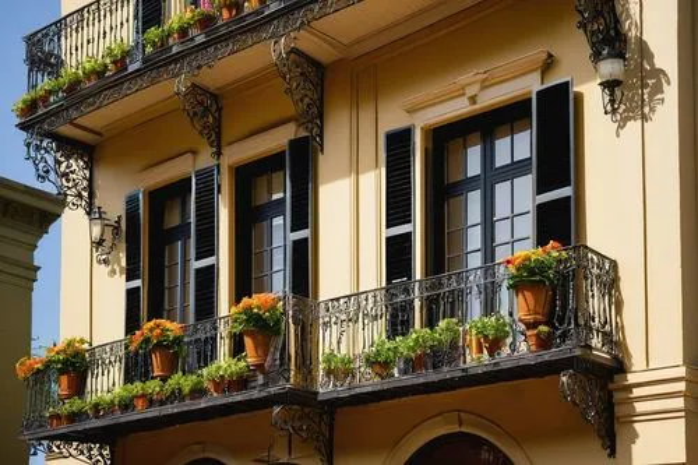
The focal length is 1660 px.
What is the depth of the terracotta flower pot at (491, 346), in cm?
1563.7
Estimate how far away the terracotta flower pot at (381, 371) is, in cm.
1659.4
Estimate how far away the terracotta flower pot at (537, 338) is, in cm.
1525.0
